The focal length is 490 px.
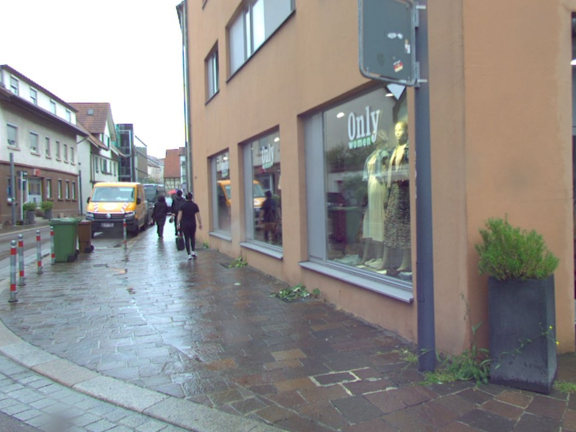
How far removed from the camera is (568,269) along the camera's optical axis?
11.8 feet

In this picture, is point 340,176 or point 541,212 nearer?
point 541,212

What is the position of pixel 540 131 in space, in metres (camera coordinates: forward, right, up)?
(4.16, 2.12, 0.70)

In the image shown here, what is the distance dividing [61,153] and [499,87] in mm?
38330

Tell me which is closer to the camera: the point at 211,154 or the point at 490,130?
the point at 490,130

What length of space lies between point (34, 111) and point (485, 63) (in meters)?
30.8

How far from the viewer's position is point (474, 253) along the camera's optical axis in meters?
3.95

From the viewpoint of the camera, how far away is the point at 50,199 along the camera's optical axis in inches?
1360

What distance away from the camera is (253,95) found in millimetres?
9677

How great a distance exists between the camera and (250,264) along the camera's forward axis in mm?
10462

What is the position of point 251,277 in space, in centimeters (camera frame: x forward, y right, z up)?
(971, -72, -117)

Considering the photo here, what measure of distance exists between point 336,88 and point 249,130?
4.17 m

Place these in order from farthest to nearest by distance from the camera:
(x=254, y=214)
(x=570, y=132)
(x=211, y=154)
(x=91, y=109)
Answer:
1. (x=91, y=109)
2. (x=211, y=154)
3. (x=254, y=214)
4. (x=570, y=132)

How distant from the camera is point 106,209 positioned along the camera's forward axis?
19749 mm

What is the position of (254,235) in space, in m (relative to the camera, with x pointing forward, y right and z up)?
(10.62, -0.73, -0.40)

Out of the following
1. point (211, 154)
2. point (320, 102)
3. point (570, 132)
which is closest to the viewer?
point (570, 132)

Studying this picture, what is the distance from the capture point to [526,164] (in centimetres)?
413

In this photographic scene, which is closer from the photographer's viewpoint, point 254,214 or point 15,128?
point 254,214

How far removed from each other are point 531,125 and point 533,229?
3.04 ft

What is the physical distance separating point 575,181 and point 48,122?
113ft

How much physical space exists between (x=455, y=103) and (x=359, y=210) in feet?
11.7

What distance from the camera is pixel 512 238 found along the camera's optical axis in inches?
147

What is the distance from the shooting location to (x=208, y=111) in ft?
46.7
